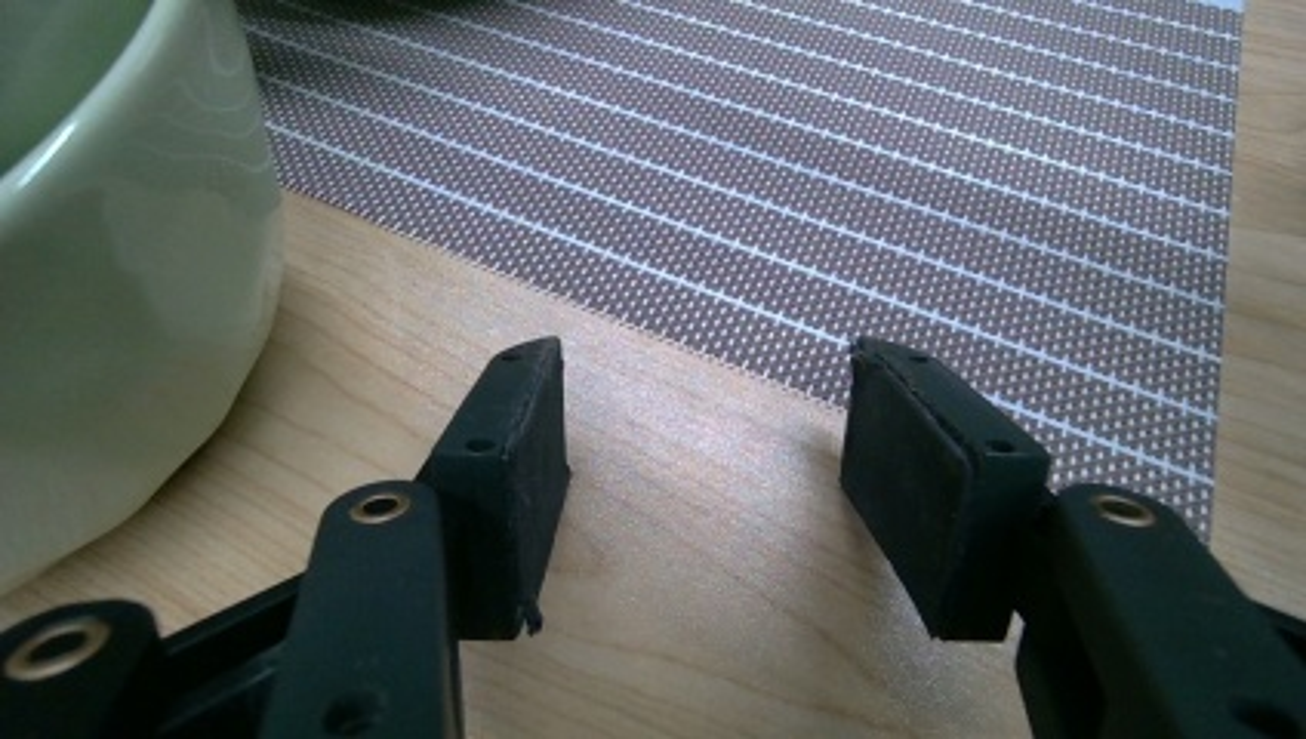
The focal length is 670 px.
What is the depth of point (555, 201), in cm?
13.8
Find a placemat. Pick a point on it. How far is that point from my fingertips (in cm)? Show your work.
Where the fingertips would meet: at (703, 408), depth ≈ 11.2 cm
Placemat: at (786, 177), depth ≈ 14.1 cm
Ahead = object depth - fingertip depth = 14.1 - 11.2 = 2.9 cm
Right of the fingertips ≈ 2.0 cm
Down from the fingertips ≈ -4.7 cm
Total distance = sqrt(ahead^2 + right^2 + down^2) = sqrt(2.9^2 + 2.0^2 + (-4.7)^2) = 5.9 cm
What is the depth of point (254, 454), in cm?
11.1
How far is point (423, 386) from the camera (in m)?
0.117
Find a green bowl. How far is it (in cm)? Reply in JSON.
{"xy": [143, 404], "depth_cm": 7.9}
